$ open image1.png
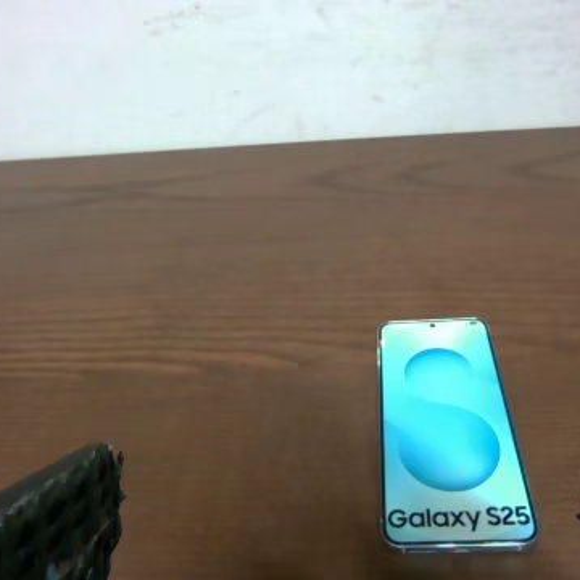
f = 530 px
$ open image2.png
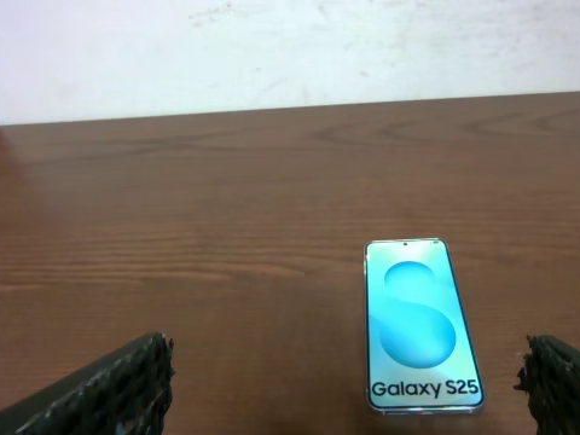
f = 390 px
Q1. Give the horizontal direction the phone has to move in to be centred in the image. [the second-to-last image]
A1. left

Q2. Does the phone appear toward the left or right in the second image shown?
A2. right

